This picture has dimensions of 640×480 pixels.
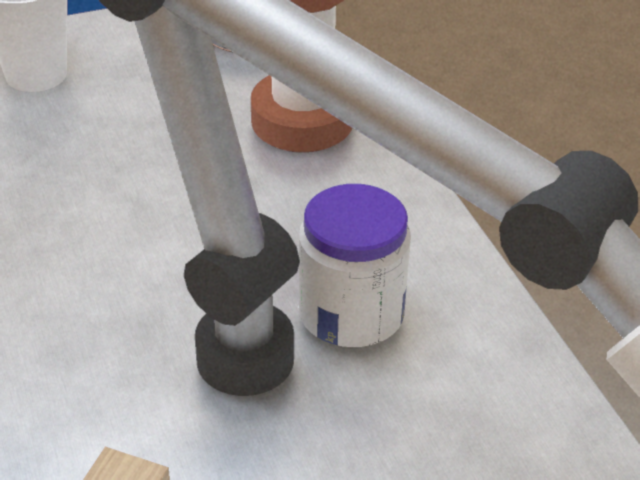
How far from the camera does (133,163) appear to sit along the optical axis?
3.618 feet

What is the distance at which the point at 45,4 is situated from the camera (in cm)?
112.1

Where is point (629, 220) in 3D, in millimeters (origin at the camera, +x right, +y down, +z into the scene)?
(175, -11, 684)

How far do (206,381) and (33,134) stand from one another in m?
0.364

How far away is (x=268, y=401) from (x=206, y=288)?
0.351ft

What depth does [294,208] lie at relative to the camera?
3.471 feet

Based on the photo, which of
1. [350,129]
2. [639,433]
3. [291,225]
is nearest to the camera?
[291,225]

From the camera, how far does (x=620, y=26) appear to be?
112.79 inches

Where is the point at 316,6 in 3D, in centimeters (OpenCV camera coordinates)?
(-0.3, -19.8, 102.5)

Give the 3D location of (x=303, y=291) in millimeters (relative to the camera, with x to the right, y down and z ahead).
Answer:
(-13, 39, 920)

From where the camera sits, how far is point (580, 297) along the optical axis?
7.086 ft

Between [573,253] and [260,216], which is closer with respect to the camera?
[573,253]

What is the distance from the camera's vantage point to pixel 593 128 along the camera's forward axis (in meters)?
2.551

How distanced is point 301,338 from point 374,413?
0.093 metres

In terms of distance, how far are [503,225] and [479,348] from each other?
0.273 m

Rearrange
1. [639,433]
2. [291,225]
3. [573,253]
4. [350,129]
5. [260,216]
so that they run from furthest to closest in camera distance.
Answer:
[639,433]
[350,129]
[291,225]
[260,216]
[573,253]

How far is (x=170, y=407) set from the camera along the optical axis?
2.899ft

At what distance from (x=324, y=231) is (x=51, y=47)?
424mm

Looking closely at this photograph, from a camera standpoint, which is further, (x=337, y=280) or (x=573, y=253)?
(x=337, y=280)

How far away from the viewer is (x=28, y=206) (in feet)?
3.459

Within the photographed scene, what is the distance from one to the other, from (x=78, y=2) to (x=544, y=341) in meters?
1.667

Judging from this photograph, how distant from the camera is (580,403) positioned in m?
0.893
